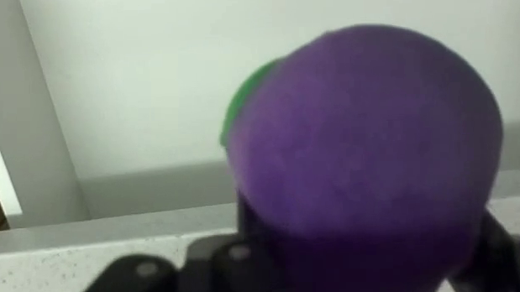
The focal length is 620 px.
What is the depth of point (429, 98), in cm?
12.8
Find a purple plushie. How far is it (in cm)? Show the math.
Pixel: (364, 133)
Endpoints: (271, 70), (468, 257)
Size in the image = √((468 - 271)² + (257 - 70)²) = 272 px
Actual size ≈ 6.0 cm
Depth = focal length × actual size / size in the image = 620 × 6.0 / 272 = 13.7 cm
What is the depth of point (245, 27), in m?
0.441
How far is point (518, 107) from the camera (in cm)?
44.1
